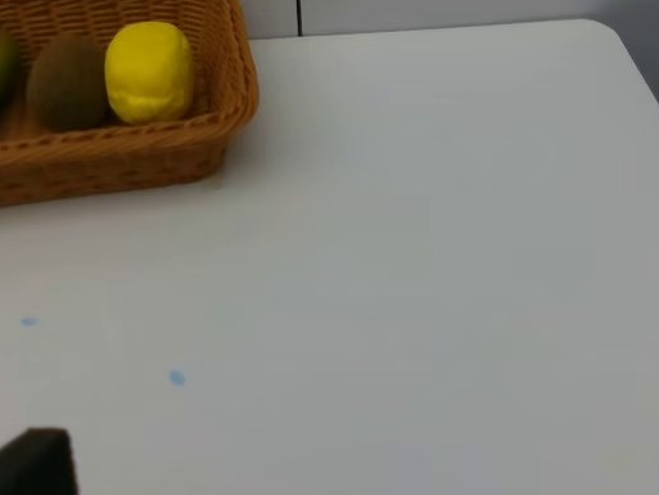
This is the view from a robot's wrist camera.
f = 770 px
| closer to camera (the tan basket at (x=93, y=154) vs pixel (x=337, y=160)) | The tan basket at (x=93, y=154) |
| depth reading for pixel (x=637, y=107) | 61.3 cm |
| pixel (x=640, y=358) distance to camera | 44.7 cm |
